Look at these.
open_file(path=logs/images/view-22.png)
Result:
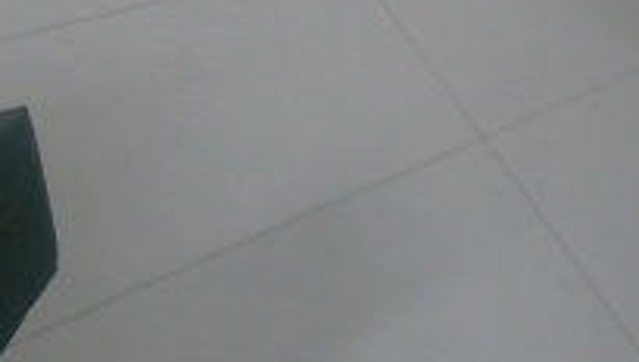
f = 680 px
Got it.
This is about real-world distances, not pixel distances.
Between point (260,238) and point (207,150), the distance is 33 mm.
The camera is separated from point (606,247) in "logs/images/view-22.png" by 228 mm.
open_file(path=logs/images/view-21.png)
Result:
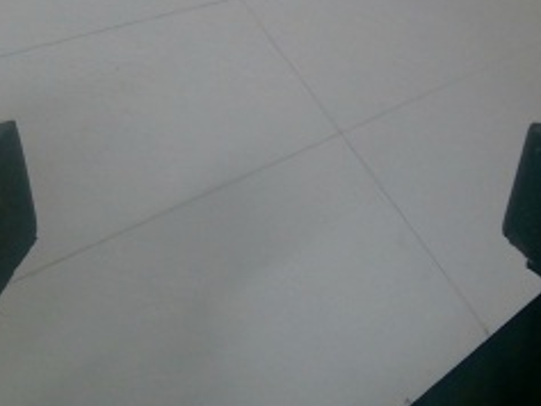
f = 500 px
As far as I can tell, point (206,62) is 230 mm from the camera.
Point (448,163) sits 251 mm from the camera.
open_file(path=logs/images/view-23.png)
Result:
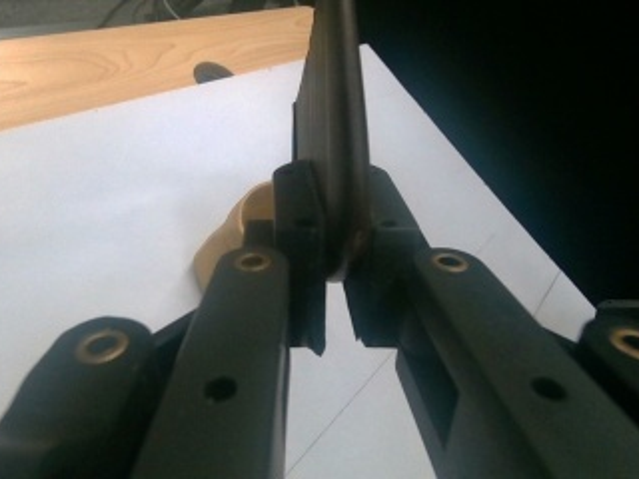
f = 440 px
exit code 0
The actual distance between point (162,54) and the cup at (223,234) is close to 253 mm.
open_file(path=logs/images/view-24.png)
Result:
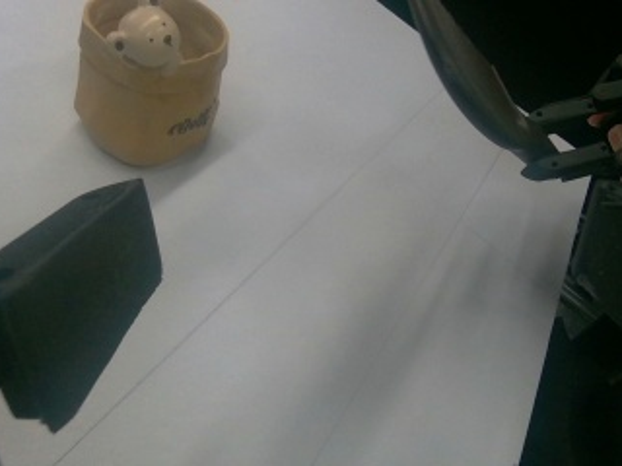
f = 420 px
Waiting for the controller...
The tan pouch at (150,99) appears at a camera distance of 236 mm.
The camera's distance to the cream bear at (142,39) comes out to 201 mm.
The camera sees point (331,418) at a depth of 230 mm.
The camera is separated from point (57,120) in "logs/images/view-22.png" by 203 mm.
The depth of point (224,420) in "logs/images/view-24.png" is 214 mm.
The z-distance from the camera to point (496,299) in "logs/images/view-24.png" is 320 mm.
